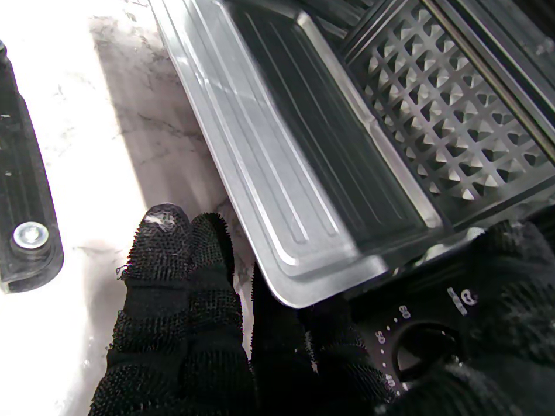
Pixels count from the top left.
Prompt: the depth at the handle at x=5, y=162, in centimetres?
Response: About 13.3 cm.

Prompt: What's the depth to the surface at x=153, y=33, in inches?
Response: About 10.7 in.

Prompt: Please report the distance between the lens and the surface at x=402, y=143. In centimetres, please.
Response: It's about 31.9 cm away.

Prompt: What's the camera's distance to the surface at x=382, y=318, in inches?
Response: The camera is 6.0 in from the surface at x=382, y=318.

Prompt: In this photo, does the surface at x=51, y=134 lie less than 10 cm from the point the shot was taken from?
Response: no

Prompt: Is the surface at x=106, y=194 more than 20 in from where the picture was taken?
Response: no

